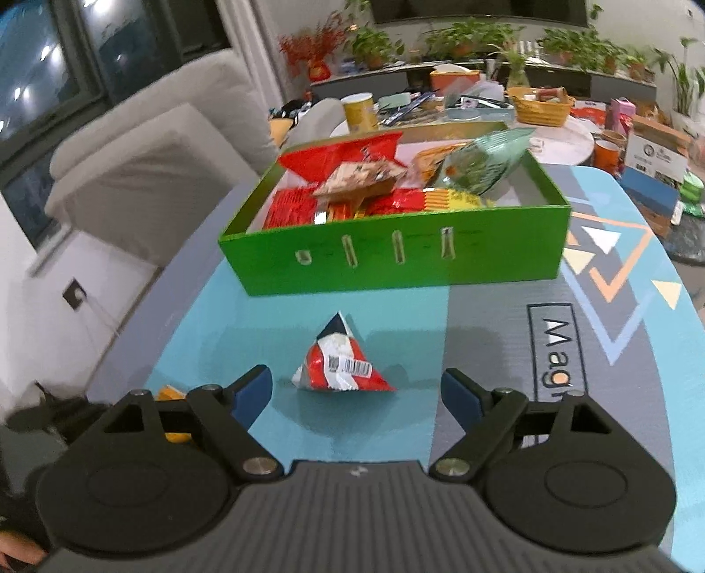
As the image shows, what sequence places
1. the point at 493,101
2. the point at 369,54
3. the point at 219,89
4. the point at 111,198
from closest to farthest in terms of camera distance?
the point at 219,89, the point at 111,198, the point at 493,101, the point at 369,54

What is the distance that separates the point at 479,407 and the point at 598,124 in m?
2.467

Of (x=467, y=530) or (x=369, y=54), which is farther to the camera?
(x=369, y=54)

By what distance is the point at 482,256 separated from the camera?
8.98 inches

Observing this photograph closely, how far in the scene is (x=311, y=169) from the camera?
1.025 feet

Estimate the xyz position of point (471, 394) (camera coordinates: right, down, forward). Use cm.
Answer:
(3.7, 3.3, 9.8)

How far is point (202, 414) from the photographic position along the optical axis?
0.238ft

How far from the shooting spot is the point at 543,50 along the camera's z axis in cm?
153.1

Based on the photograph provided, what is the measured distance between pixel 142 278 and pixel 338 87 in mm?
1748

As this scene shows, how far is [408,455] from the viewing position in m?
0.170

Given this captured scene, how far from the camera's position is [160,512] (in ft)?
0.123

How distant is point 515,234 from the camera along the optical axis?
0.209 meters

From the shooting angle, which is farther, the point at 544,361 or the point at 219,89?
the point at 219,89

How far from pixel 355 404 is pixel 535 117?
86.0 cm

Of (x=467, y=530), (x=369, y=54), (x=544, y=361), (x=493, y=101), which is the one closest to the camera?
(x=467, y=530)

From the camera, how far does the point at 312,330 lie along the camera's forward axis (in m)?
0.253

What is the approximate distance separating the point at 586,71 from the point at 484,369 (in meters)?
2.497

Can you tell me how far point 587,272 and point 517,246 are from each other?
8.1cm

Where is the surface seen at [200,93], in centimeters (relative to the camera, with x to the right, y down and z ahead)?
(-26.3, -33.9, 43.4)

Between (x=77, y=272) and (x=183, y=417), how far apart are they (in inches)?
48.13

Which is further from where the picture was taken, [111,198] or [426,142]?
[111,198]

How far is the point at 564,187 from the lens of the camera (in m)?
0.319

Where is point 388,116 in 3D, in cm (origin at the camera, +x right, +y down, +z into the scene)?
(9.1, -50.2, 83.3)
